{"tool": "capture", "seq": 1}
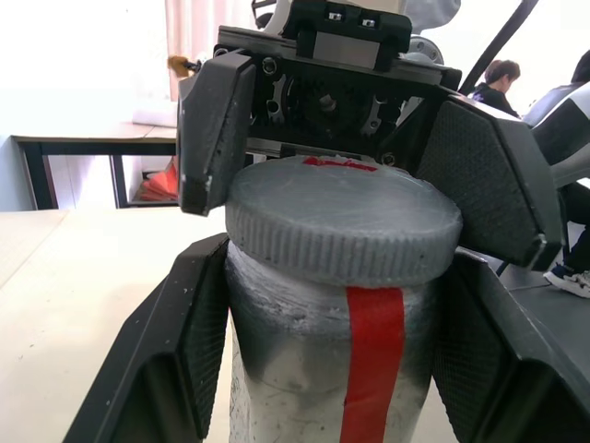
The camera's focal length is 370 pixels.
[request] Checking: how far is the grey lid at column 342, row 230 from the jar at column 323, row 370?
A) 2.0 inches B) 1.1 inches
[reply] B)
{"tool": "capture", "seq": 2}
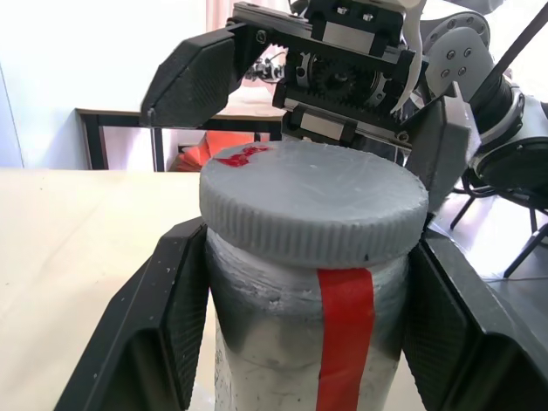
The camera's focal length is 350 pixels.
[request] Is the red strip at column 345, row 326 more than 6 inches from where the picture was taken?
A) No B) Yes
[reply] A)
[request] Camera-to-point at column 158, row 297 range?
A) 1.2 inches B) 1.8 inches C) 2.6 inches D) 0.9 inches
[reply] C)
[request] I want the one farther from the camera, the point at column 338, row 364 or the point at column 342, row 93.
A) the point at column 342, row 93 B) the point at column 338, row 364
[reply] A)
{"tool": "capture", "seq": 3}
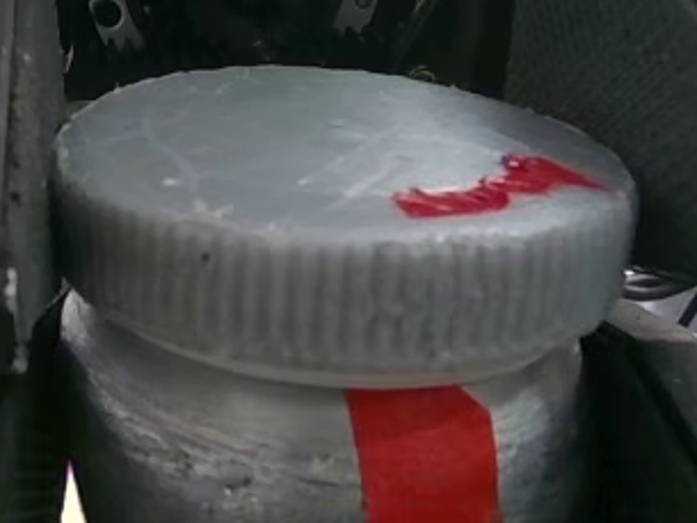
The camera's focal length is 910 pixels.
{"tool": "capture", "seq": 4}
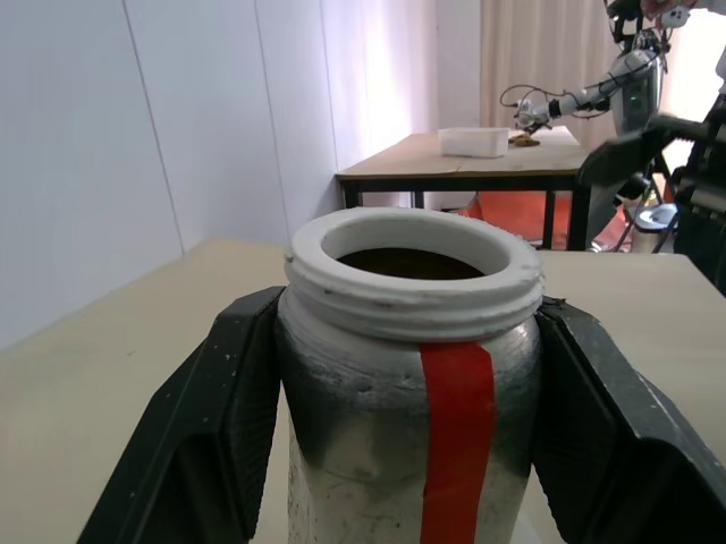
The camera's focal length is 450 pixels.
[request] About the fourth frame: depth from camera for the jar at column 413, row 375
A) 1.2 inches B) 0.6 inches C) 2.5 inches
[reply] C)
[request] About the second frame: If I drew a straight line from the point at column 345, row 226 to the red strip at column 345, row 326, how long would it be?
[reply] 0.8 inches
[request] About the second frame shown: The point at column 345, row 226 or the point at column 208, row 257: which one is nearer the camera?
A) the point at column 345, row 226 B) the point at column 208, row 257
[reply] A)
